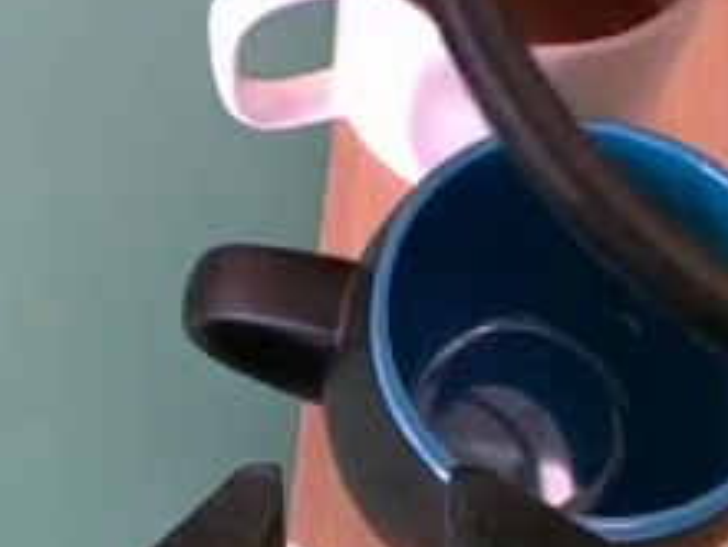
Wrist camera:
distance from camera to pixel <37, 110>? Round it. Approx. 0.39 metres.
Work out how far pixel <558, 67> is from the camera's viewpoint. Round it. Approx. 0.26 metres.
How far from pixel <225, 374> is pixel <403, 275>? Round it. Approx. 0.15 metres.
